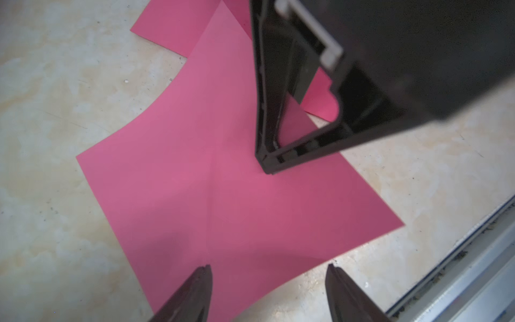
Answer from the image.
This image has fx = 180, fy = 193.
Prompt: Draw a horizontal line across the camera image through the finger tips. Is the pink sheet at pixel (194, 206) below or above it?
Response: above

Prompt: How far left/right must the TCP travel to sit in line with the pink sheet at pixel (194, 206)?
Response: left 5.7 cm

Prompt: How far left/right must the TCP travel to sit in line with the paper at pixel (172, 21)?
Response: left 9.6 cm

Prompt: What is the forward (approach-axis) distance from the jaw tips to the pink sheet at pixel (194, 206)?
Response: ~6.0 cm

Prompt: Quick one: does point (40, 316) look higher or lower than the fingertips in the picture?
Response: lower

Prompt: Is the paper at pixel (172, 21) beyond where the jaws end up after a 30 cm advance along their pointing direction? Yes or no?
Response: no

